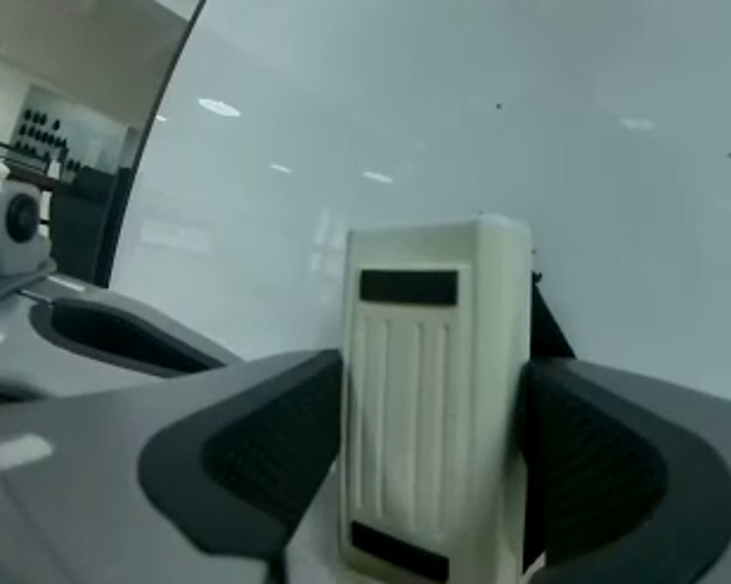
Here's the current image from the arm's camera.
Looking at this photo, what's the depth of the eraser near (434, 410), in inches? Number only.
3.7
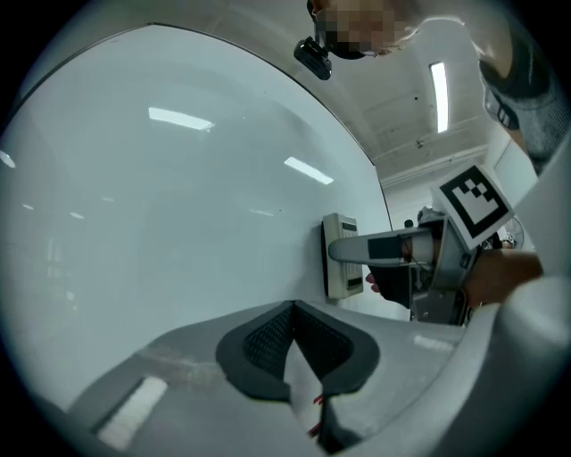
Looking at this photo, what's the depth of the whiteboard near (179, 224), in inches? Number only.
4.0
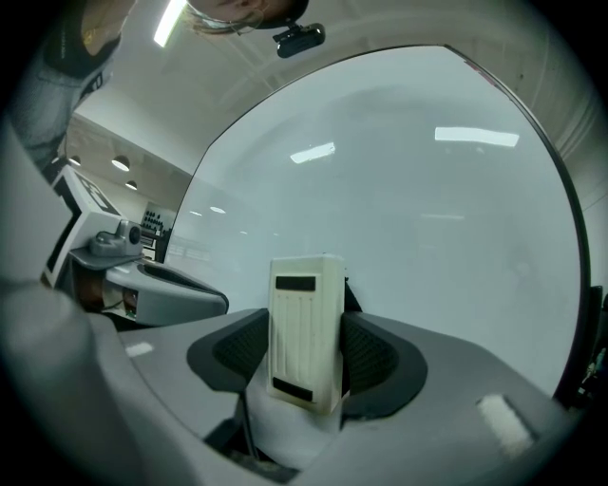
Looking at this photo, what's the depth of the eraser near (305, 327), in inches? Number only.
3.2
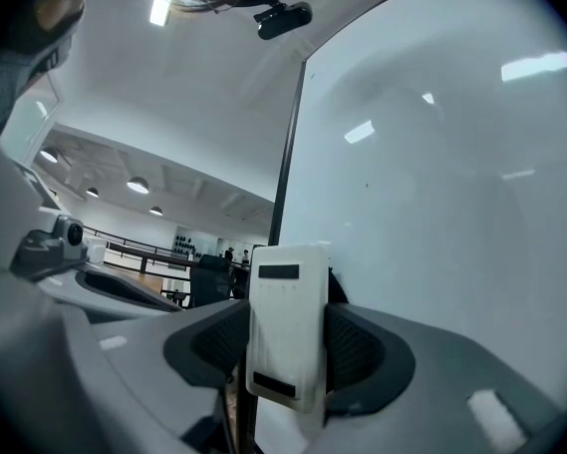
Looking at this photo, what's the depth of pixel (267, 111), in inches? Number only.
81.0
